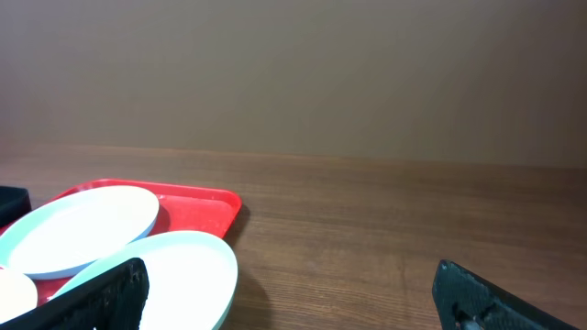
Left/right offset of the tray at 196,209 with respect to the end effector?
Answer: Left by 5.7 inches.
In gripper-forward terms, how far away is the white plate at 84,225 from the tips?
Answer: 10.5 inches.
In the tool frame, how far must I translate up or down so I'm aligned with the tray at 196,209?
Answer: Down by 7.0 inches.
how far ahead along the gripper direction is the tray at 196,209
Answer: 12.1 inches.
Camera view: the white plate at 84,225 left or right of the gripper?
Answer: Left.
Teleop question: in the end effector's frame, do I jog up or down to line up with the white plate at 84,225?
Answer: Down.
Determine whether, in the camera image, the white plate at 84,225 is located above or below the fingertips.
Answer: Above.
